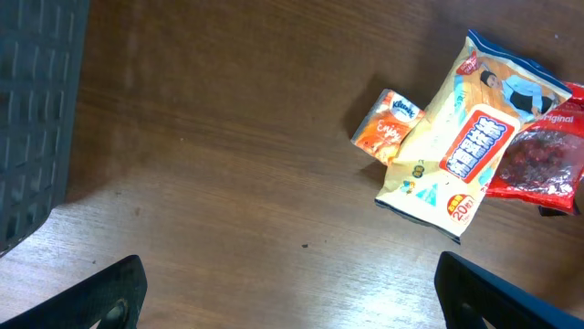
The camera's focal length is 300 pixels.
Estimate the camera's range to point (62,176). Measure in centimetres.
34.0 cm from the camera.
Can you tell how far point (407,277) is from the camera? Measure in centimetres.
Roughly 41.4 cm from the viewpoint.
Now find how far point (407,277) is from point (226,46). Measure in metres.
They're about 0.384 m apart.
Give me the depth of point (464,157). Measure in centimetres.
Looks like 33.8 cm.
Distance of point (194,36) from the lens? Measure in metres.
Maybe 0.331 m.
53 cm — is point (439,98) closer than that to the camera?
Yes.
